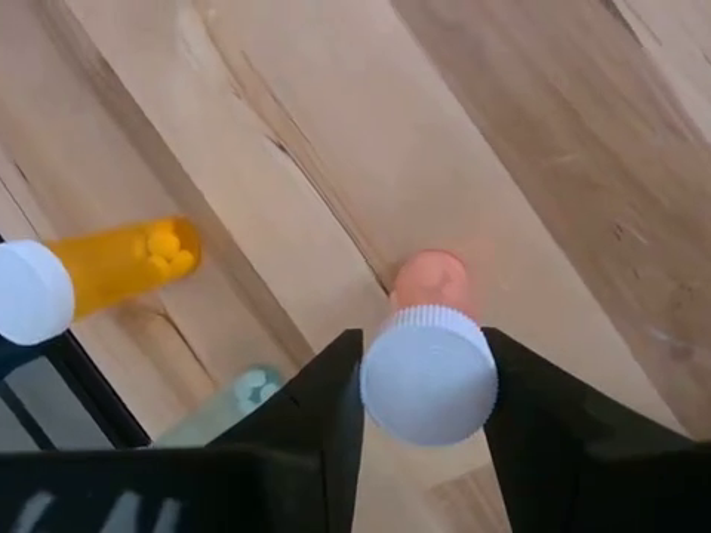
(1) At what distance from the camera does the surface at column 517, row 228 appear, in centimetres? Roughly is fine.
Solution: 14 cm
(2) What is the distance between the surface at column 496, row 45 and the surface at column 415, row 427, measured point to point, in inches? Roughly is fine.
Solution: 4 in
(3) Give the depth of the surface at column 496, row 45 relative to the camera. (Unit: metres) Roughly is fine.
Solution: 0.13 m
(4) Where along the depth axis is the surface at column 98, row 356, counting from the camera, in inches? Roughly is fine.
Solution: 8 in
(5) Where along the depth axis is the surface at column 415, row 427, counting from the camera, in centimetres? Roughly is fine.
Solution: 9 cm
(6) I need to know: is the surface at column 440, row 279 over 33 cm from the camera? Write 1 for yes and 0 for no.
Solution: 0
